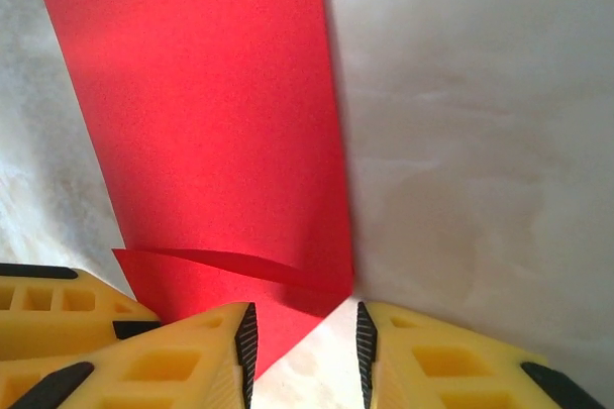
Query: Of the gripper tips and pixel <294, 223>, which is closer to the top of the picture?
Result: Pixel <294, 223>.
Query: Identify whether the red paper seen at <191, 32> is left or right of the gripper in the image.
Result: Left.
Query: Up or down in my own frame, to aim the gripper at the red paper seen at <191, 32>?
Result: Up.
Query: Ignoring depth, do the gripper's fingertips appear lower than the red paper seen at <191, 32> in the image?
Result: Yes.
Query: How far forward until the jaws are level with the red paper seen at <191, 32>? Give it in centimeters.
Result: 3.6 cm.
